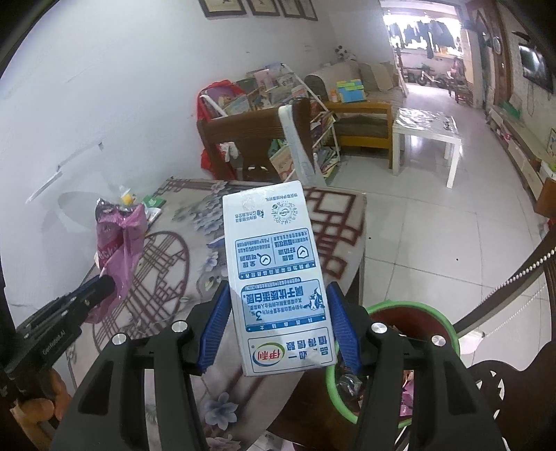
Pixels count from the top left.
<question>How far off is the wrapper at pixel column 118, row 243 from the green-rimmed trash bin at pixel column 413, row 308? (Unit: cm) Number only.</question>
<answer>44.7</answer>
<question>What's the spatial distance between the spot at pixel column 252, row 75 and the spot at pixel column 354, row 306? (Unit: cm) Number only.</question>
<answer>150.3</answer>
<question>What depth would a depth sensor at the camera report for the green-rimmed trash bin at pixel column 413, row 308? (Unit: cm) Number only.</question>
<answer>32.4</answer>
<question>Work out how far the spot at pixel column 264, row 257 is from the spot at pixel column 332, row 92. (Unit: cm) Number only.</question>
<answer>179.7</answer>
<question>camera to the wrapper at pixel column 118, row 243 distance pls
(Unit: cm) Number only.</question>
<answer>14.8</answer>
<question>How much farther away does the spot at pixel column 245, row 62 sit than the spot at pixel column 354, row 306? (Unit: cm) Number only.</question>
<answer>100.6</answer>
